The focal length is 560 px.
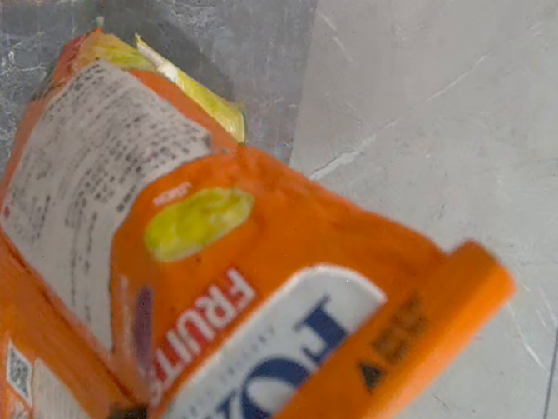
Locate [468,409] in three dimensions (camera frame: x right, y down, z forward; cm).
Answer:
(12.4, 12.7, 45.4)

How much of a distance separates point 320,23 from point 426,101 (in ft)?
0.360

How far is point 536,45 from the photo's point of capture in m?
0.427

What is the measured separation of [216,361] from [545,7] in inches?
16.60

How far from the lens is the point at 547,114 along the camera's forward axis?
16.79 inches

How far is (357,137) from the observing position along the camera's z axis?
19.08 inches

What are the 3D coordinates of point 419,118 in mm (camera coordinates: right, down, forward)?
(103, -68, 463)

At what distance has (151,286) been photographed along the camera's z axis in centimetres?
8.9

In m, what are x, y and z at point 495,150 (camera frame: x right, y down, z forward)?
(0.148, -0.043, 0.441)

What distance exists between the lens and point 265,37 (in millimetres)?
380

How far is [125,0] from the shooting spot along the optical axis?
0.260 metres

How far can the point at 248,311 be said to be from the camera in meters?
0.080

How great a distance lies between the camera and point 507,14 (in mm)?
434

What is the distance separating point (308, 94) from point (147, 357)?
0.432 meters

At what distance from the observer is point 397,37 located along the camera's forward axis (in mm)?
467

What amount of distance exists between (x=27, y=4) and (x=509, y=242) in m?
0.358
